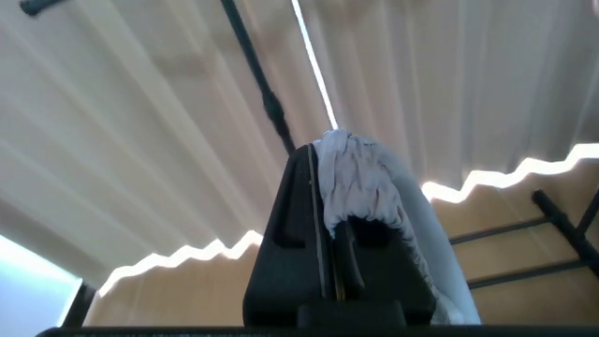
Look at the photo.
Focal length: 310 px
- Distance of the point at column 556, row 208 from the lens?
(1) 1.07 m
(2) 5.12 m
(3) 2.34 m
(4) 0.49 m
- 1
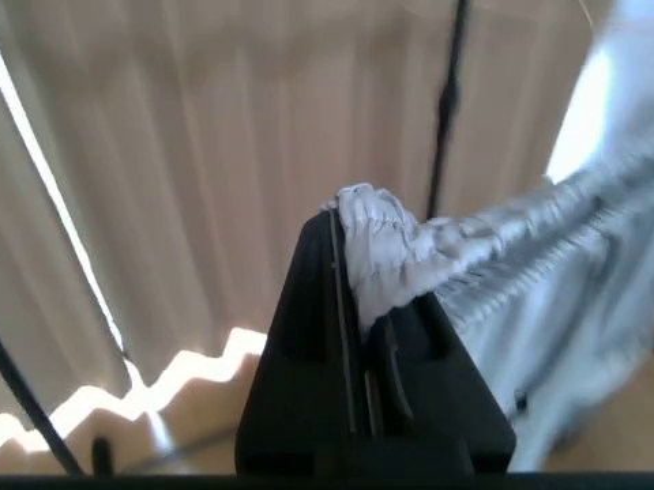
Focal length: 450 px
- Distance of the point at column 462, row 155 from the lens?
(1) 1.25 m
(2) 0.78 m
- 1
